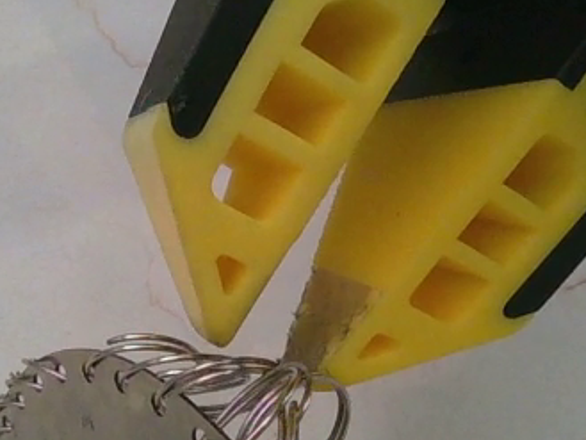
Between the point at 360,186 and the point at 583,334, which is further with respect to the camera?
the point at 583,334

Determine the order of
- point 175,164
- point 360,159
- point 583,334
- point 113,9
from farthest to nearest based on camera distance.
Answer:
point 113,9, point 583,334, point 360,159, point 175,164

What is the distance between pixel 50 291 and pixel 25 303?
11mm

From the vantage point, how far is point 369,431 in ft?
0.686

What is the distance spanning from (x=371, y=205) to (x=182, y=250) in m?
0.040

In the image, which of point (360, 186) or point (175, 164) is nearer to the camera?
point (175, 164)

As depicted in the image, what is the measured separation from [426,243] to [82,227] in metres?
0.210

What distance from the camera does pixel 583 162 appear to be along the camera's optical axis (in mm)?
107

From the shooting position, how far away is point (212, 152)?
0.096 meters

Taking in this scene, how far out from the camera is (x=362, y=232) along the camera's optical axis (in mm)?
124

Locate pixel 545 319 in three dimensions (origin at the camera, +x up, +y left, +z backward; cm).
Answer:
(-3.1, -7.9, -21.8)

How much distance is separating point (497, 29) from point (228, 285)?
0.063 meters

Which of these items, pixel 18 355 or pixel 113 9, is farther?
pixel 113 9

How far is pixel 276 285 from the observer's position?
24.8cm

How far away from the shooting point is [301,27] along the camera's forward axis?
9.3cm

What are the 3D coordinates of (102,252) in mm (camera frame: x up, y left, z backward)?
(-13, 76, -277)

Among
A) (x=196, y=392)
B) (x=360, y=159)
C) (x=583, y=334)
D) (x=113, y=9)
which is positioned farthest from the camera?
(x=113, y=9)

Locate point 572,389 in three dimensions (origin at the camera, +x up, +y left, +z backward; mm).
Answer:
(-49, -81, -204)

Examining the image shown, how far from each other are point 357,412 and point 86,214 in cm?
14.5

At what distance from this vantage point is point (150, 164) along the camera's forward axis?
0.100 metres

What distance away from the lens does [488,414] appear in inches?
8.05

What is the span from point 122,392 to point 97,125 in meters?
0.222

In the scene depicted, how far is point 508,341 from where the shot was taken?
8.54 inches
